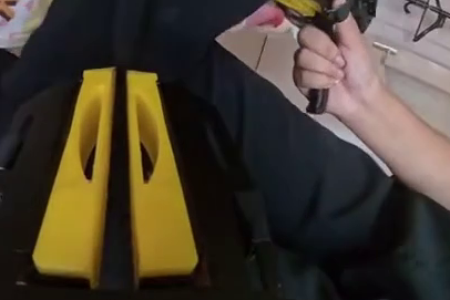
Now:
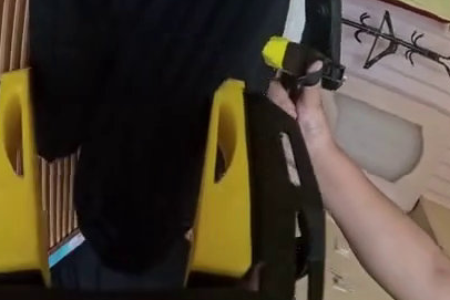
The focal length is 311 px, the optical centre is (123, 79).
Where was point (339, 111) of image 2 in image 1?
[389, 78]
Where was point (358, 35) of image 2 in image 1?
[407, 8]
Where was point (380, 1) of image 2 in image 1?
out of view
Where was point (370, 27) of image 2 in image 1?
out of view
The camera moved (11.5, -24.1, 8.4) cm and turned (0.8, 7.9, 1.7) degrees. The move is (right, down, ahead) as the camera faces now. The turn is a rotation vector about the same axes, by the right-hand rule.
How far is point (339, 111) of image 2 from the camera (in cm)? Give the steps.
In image 1: (389, 78)
Lens distortion: too large to triangulate
Depth by eye: about 218.7 cm
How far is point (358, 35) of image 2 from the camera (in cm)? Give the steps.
In image 1: (407, 8)
Lens distortion: too large to triangulate
Depth by eye: about 191.4 cm
